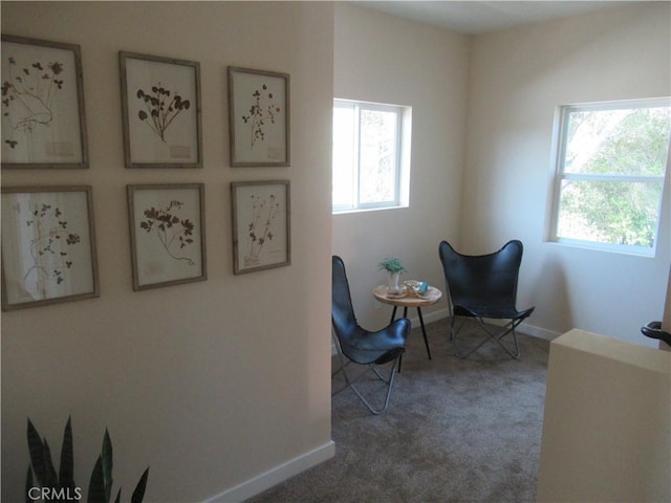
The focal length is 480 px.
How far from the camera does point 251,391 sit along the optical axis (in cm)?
230

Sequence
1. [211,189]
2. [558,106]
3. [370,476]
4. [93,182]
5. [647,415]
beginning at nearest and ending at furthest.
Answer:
[647,415]
[93,182]
[211,189]
[370,476]
[558,106]

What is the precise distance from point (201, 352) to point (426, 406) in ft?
5.83

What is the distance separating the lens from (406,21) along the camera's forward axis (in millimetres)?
4102

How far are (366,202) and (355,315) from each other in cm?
100

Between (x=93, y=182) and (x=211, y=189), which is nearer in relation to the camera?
(x=93, y=182)

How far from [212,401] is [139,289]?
64 centimetres

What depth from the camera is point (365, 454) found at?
107 inches

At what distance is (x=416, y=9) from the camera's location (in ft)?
12.5

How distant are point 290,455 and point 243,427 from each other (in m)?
0.38

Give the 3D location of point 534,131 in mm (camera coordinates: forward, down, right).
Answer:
(4328, -1076, 1781)

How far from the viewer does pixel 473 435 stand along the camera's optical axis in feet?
9.61

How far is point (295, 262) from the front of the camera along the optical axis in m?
2.37

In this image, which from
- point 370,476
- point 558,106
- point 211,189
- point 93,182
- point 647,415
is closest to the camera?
point 647,415

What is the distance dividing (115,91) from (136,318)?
0.85 meters

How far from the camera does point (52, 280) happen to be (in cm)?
167

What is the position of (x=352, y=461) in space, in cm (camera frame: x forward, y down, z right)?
(266, 116, 10)

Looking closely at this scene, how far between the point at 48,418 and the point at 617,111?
434 centimetres

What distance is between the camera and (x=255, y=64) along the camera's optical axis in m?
2.07

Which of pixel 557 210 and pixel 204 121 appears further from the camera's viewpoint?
pixel 557 210

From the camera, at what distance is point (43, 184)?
1600 mm

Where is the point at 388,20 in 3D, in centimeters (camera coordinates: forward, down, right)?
(397, -190, 44)

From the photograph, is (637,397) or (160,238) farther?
(160,238)
